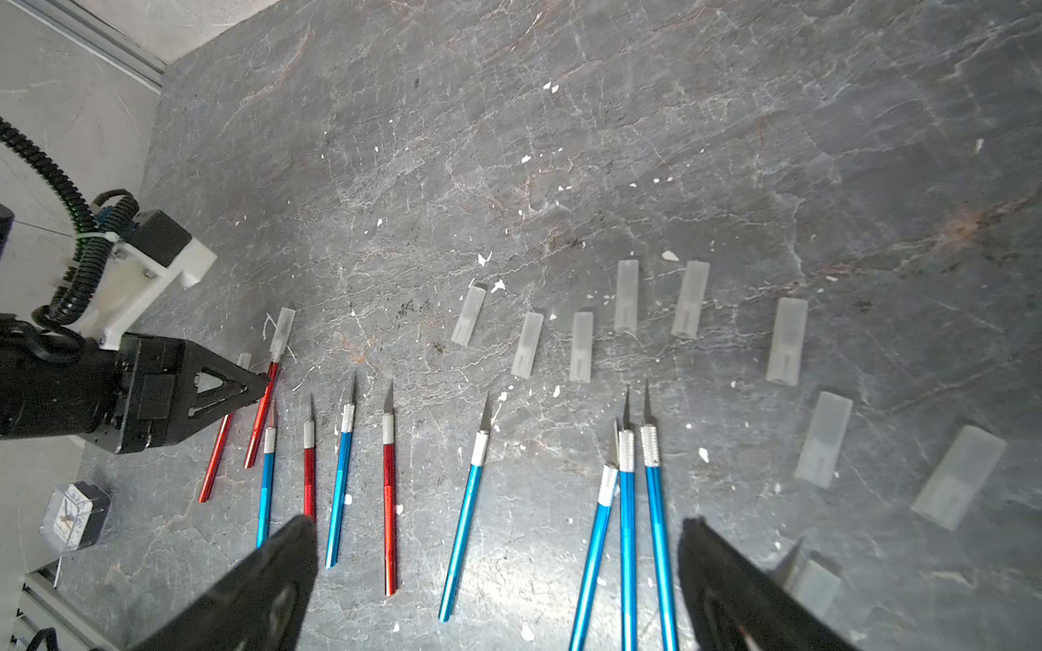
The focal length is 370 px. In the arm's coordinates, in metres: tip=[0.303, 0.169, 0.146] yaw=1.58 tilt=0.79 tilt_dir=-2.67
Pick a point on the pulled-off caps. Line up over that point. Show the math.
Pulled-off caps: at (580, 347)
Where the gripper would land: (598, 467)
Error right in the image: about -0.005 m
Error up in the image: about 0.066 m
Image right, in the arm's axes = (cos(yaw), sin(yaw)) = (cos(1.58), sin(1.58)) = (-0.009, 1.000)
Image up, in the arm's axes = (-sin(yaw), cos(yaw)) = (-1.000, -0.009)
Move = error right * image right + error up * image up = -0.005 * (-0.009, 1.000) + 0.066 * (-1.000, -0.009) = (-0.066, -0.006) m
Target = tip + move = (0.303, 0.169) + (-0.066, -0.006) = (0.237, 0.163) m
Distance to move = sqrt((-0.066)^2 + (-0.006)^2) = 0.066 m
Lined up to begin with (within 0.02 m)? 0.066 >= 0.02, so no
